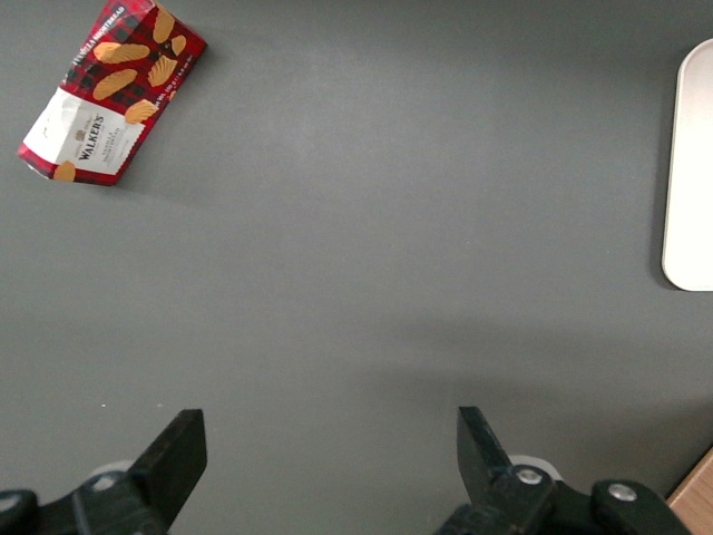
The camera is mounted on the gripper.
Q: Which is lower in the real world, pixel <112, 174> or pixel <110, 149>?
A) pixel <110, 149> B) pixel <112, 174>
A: B
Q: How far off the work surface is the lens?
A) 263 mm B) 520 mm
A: B
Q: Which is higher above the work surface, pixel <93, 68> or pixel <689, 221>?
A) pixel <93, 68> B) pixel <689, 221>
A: A
